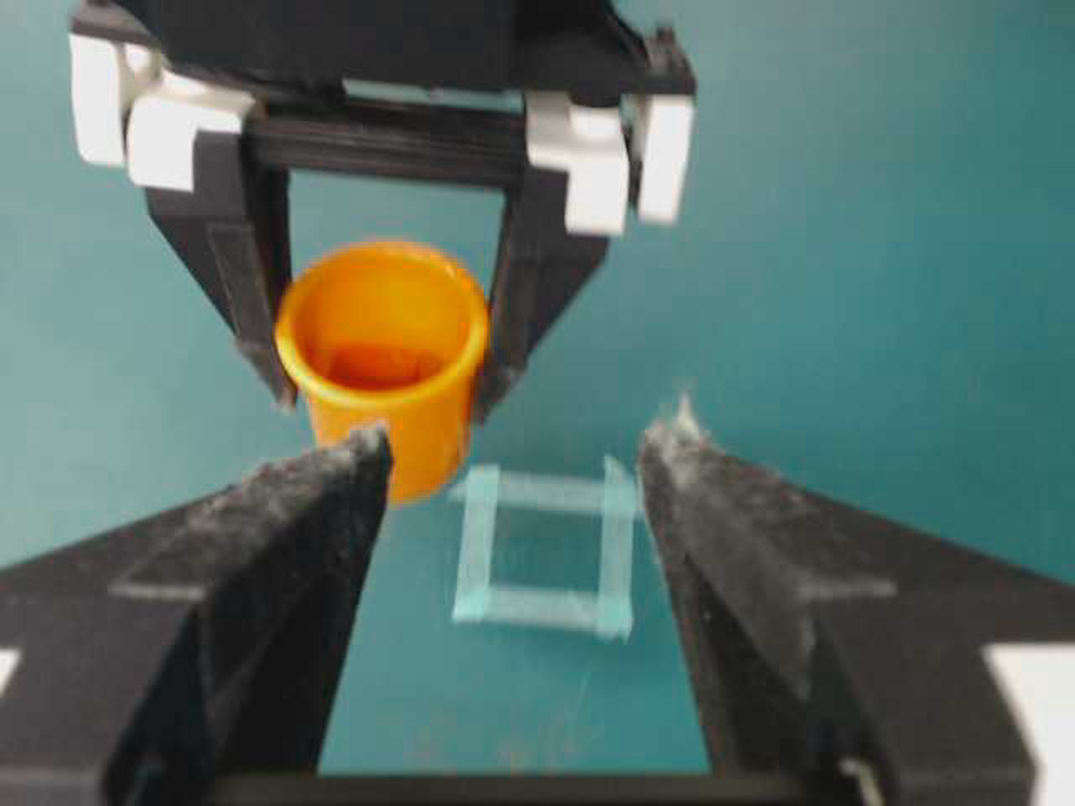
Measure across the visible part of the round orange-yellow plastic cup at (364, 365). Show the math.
Actual size ~ 5.4 cm
Edges: (280, 350), (473, 386)
Size in the image = sqrt((473 - 280)**2 + (386 - 350)**2) = 196 px
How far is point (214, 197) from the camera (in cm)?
26.6
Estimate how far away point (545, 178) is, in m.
0.267
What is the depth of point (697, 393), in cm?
45.9
